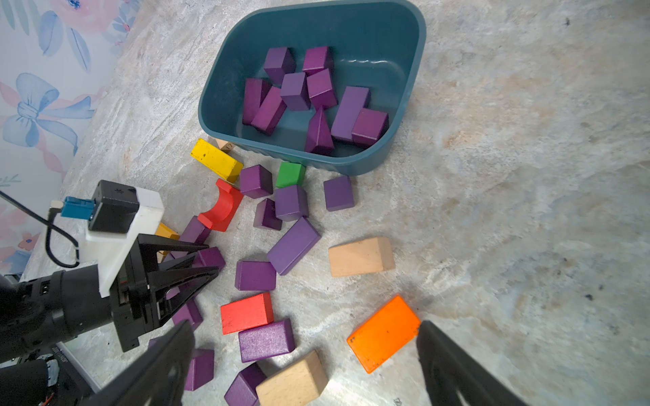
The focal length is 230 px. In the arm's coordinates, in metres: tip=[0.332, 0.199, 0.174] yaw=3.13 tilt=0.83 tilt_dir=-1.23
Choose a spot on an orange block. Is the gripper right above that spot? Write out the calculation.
Orange block: pixel (384, 333)
Spot straight below the gripper: (365, 301)
Gap right in the image ≈ 0.019 m
Gap up in the image ≈ -0.022 m
Image right, in the arm's axes = (cos(yaw), sin(yaw)) = (cos(3.13), sin(3.13)) = (-1.000, 0.012)
Image up, in the arm's axes = (-sin(yaw), cos(yaw)) = (-0.012, -1.000)
Move = gap right × image right + gap up × image up = 0.019 × (-1.000, 0.012) + (-0.022) × (-0.012, -1.000) = (-0.019, 0.022) m
Target = tip + move = (0.332, 0.199) + (-0.019, 0.022) = (0.313, 0.221) m
Distance to move = √((-0.019)² + 0.022²) = 0.029 m
Lined up (within 0.02 m)? 0.029 ≥ 0.02, so no
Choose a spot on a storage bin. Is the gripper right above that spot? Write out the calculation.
Storage bin: pixel (224, 88)
Spot straight below the gripper: (365, 301)
Gap right in the image ≈ -0.157 m
Gap up in the image ≈ 0.242 m
Image right, in the arm's axes = (cos(yaw), sin(yaw)) = (cos(3.13), sin(3.13)) = (-1.000, 0.012)
Image up, in the arm's axes = (-sin(yaw), cos(yaw)) = (-0.012, -1.000)
Move = gap right × image right + gap up × image up = -0.157 × (-1.000, 0.012) + 0.242 × (-0.012, -1.000) = (0.154, -0.244) m
Target = tip + move = (0.332, 0.199) + (0.154, -0.244) = (0.486, -0.045) m
Distance to move = √(0.154² + (-0.244)²) = 0.289 m
Lined up (within 0.02 m)? 0.289 ≥ 0.02, so no
